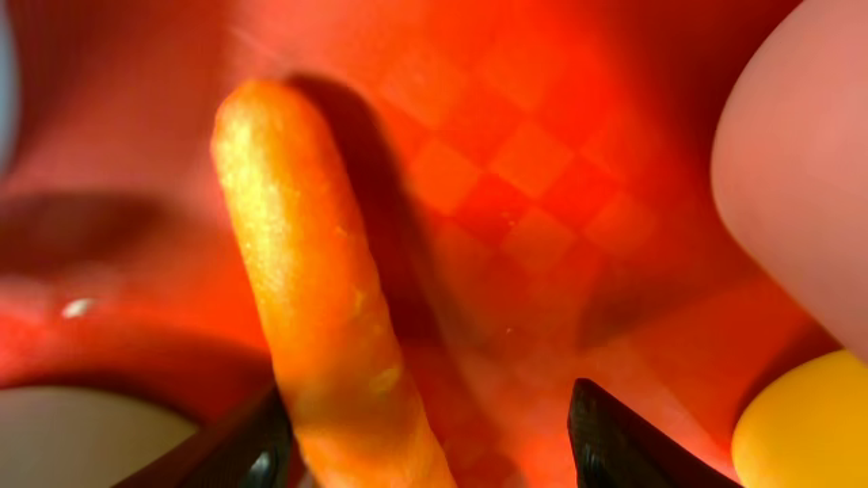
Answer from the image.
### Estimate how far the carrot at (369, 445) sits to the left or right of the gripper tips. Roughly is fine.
Just about 11 millimetres to the left.

